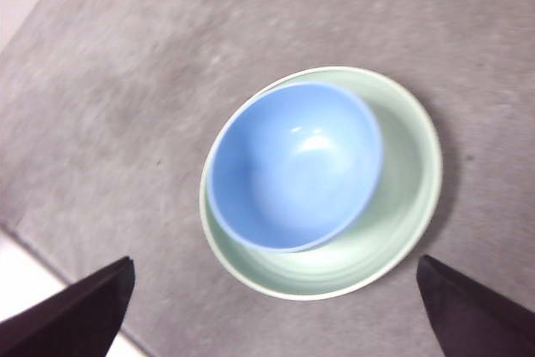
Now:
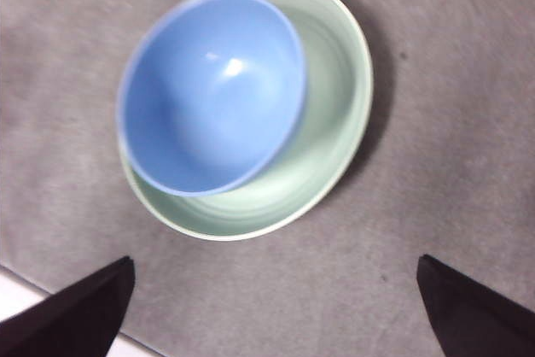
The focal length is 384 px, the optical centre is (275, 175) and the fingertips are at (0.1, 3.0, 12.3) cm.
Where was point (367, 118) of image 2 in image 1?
[434, 208]
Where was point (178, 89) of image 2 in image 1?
[261, 153]
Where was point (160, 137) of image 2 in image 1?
[240, 192]
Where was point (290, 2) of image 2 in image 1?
[370, 95]
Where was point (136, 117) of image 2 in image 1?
[222, 170]
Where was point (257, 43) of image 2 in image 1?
[337, 126]
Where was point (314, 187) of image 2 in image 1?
[373, 265]
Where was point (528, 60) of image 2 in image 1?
out of view
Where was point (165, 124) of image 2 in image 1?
[246, 181]
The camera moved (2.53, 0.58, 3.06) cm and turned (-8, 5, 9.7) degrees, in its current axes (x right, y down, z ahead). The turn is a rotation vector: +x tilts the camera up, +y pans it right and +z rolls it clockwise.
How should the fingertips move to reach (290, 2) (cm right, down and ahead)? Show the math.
In image 1: (370, 95)
Lens distortion: small
With the camera's turn undone = (370, 95) rotated by (8, -5, -9.7) degrees = (319, 26)
Disparity in x = 319 - 290 = 29 px
Pixels from centre = 319 - 275 = 44 px
Depth = (focal length * move right - pixels from centre * move ahead) / disparity = (384 * 2.53 - 44 * 3.06) / 29 = (971.52 - 134.64) / 29 = 836.88 / 29 = 28.9 cm
Right of the camera = (x - centre x) * depth / focal length = (290 - 275) * 28.9 / 384 = 1.1 cm
Down from the camera = (y - centre y) * depth / focal length = (2 - 175) * 28.9 / 384 = -13.0 cm
From the fingertips = (right, down, depth) - fingertips = (1.1, -13.0, 28.9) - (0.1, 3.0, 12.3) = (1.0, -16.0, 16.6) cm
Would closing now pinch that exact spot? no
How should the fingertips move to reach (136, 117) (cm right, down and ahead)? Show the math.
In image 1: (222, 170)
Lens distortion: small
With the camera's turn undone = (222, 170) rotated by (8, -5, -9.7) degrees = (182, 128)
Disparity in x = 182 - 136 = 46 px
Pixels from centre = 182 - 275 = -93 px
Depth = (focal length * move right - pixels from centre * move ahead) / disparity = (384 * 2.53 - (-93) * 3.06) / 46 = (971.52 - (-284.58)) / 46 = 1256.1 / 46 = 27.3 cm
Right of the camera = (x - centre x) * depth / focal length = (136 - 275) * 27.3 / 384 = -9.9 cm
Down from the camera = (y - centre y) * depth / focal length = (117 - 175) * 27.3 / 384 = -4.1 cm
From the fingertips = (right, down, depth) - fingertips = (-9.9, -4.1, 27.3) - (0.1, 3.0, 12.3) = (-10.0, -7.1, 15.0) cm
Would closing now pinch that exact spot? no
